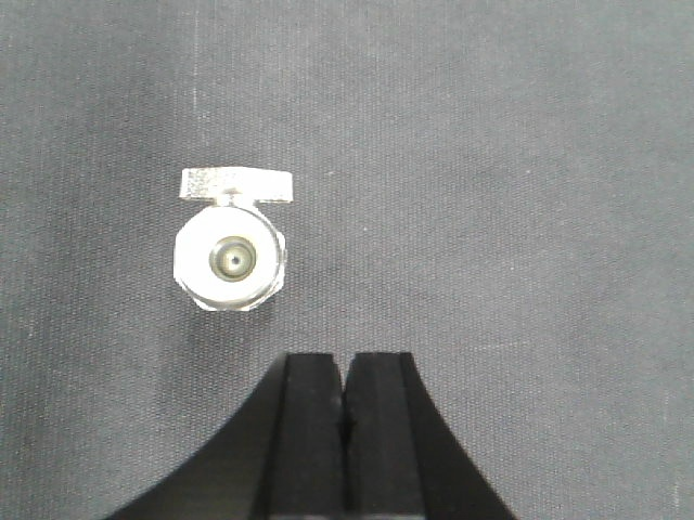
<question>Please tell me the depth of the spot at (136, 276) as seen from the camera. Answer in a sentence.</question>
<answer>From the viewpoint of this photo, the spot at (136, 276) is 27.2 cm away.</answer>
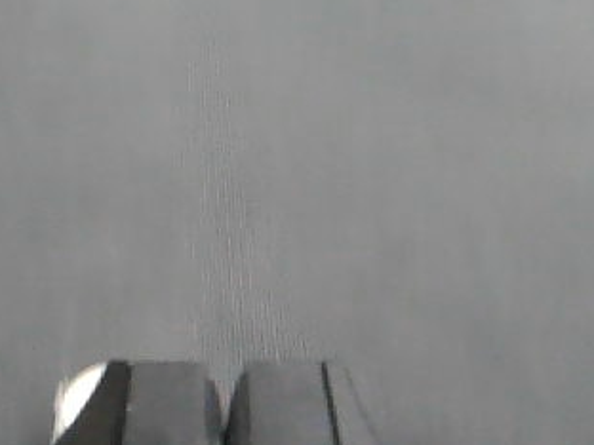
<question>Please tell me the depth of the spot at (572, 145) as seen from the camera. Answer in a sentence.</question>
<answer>From the viewpoint of this photo, the spot at (572, 145) is 60.4 cm away.</answer>
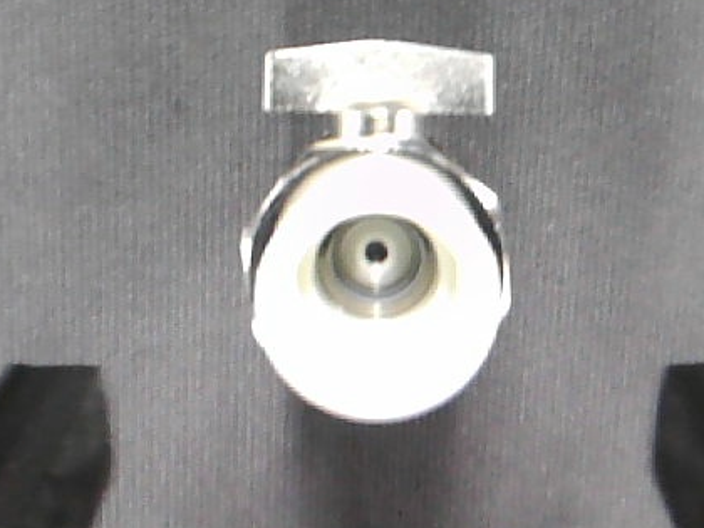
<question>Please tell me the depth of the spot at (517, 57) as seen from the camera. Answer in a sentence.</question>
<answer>From the viewpoint of this photo, the spot at (517, 57) is 21.6 cm away.</answer>
